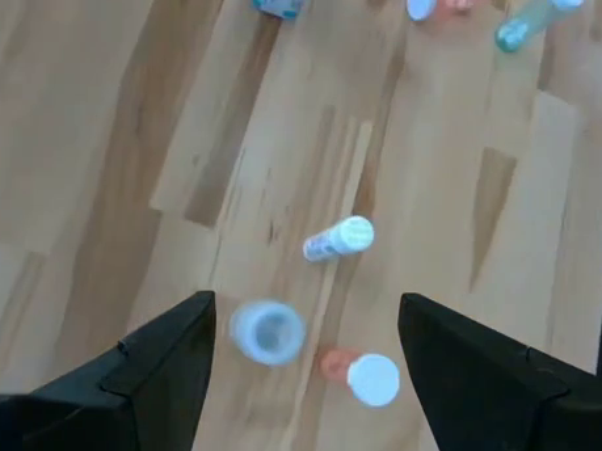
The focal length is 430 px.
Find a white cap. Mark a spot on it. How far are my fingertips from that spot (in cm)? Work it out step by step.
Where the fingertips would meet: pixel (316, 314), depth ≈ 11.0 cm
White cap: pixel (374, 371), depth ≈ 22.4 cm
Ahead = object depth - fingertip depth = 22.4 - 11.0 = 11.4 cm
Right of the fingertips ≈ 4.1 cm
Down from the fingertips ≈ 5.1 cm
Straight-line distance = √(ahead² + right² + down²) = √(11.4² + 4.1² + 5.1²) = 13.1 cm
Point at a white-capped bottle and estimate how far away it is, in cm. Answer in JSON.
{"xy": [345, 240], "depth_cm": 22.3}
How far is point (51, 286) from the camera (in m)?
0.253
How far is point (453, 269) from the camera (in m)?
0.318
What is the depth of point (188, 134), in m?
0.285
